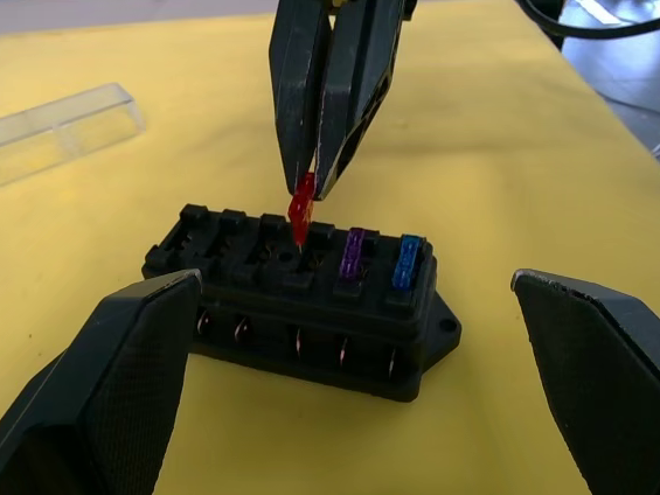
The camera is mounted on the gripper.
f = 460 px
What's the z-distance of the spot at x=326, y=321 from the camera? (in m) 0.132 m.
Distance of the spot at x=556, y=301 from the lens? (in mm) 88 mm.
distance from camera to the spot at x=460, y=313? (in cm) 16.4 cm.
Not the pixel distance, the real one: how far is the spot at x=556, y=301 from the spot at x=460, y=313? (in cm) 7.7 cm.
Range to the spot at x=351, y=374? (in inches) 5.4 in.
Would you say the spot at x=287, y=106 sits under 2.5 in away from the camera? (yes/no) No.
